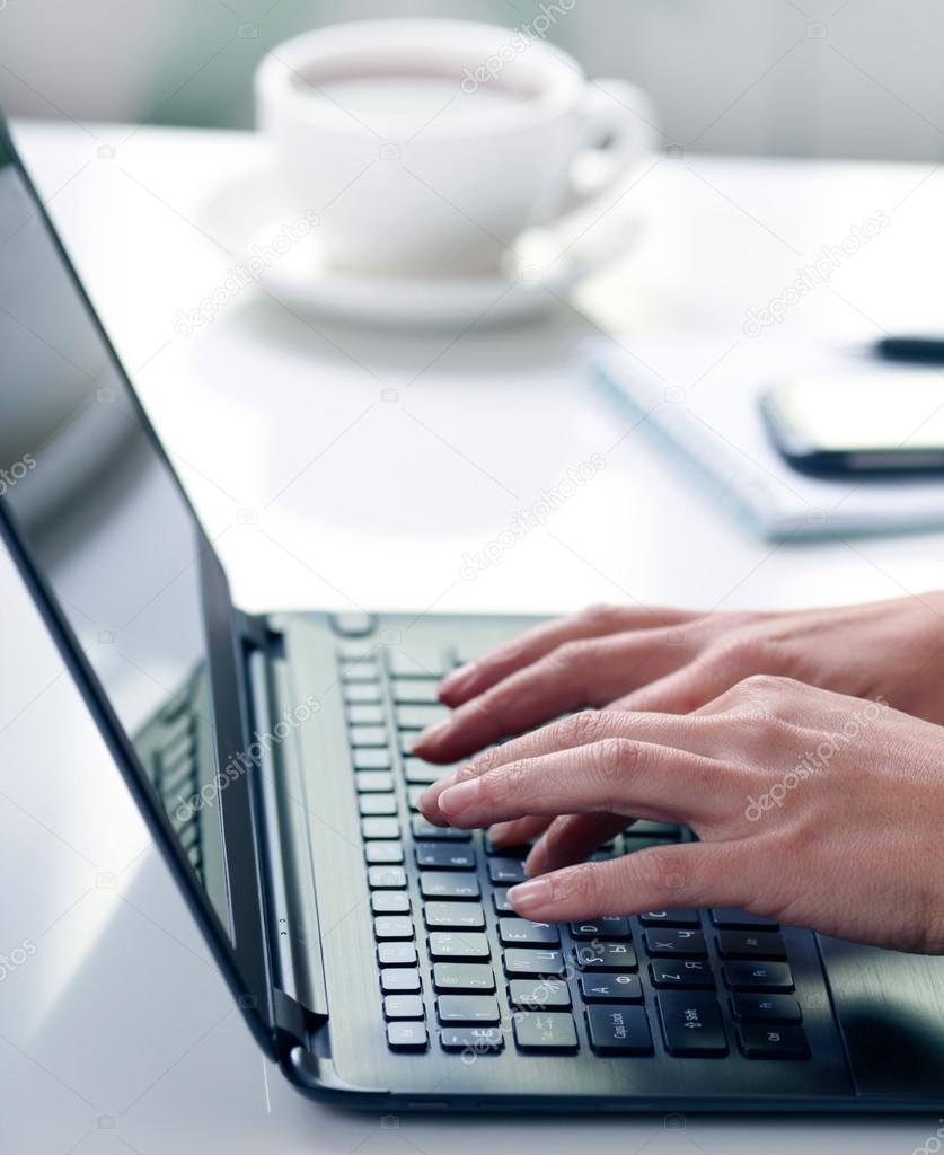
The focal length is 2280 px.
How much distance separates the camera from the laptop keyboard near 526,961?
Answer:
54.1 centimetres
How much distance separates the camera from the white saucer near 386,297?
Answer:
87.3 centimetres
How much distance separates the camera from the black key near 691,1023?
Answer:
52.7 centimetres
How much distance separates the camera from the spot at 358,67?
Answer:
91.0 centimetres
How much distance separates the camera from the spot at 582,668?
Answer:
65.3 centimetres
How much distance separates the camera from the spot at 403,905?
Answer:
55.8 centimetres
